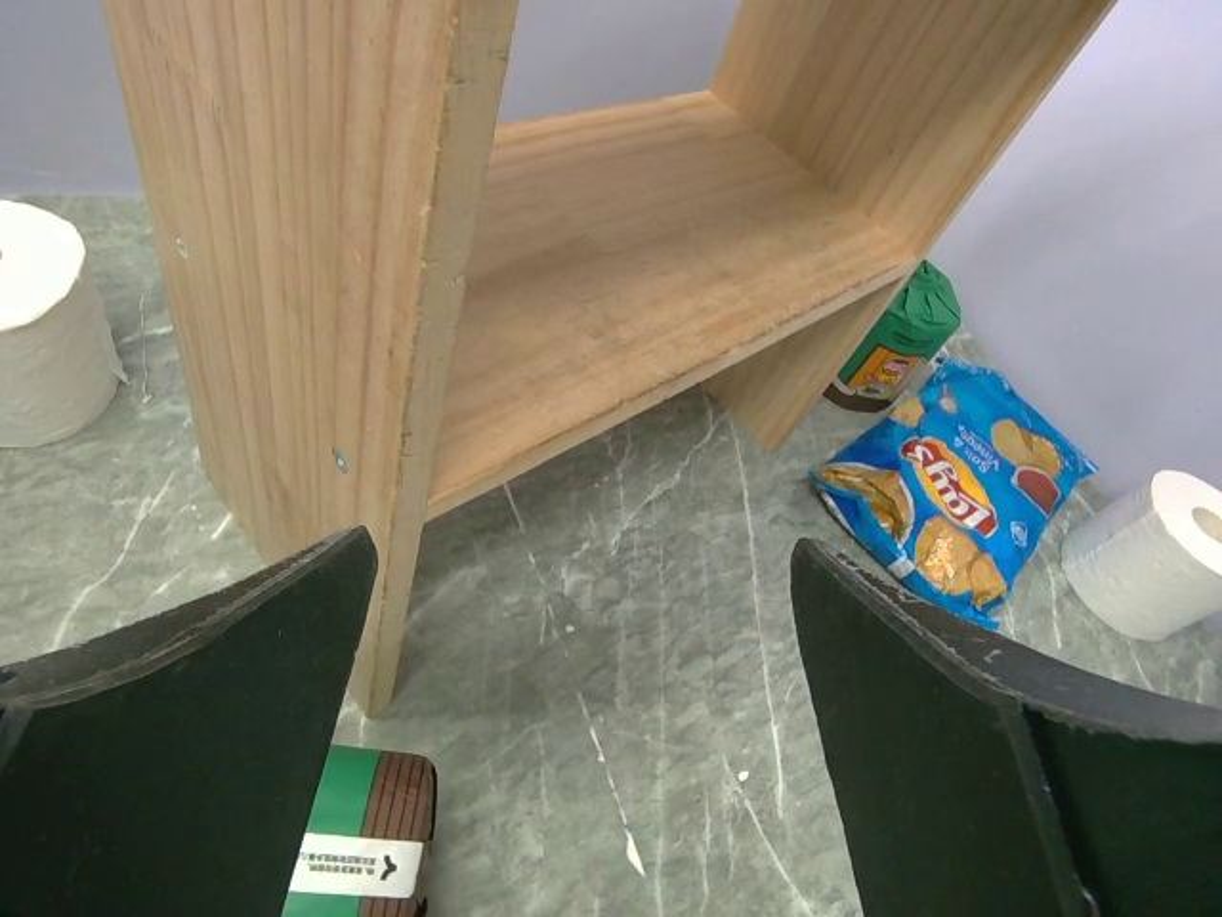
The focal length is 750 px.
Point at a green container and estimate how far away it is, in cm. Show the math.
Location: (919, 319)
Opposite edges: (853, 409), (949, 281)
Size in pixels = √((949 − 853)² + (409 − 281)²) = 160 px
Physical size ≈ 14.2 cm
Distance from the camera = focal length × physical size / size in pixels = 750 × 14.2 / 160 = 66.6 cm
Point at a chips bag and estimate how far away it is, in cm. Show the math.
Location: (951, 488)
Opposite edges: (888, 417), (1030, 555)
Size in pixels = √((1030 − 888)² + (555 − 417)²) = 198 px
Physical size ≈ 16.7 cm
Distance from the camera = focal length × physical size / size in pixels = 750 × 16.7 / 198 = 63.3 cm
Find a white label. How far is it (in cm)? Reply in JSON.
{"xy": [363, 868], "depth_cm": 28.5}
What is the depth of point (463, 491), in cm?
28.1
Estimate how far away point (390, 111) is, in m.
0.160
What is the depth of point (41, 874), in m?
0.067
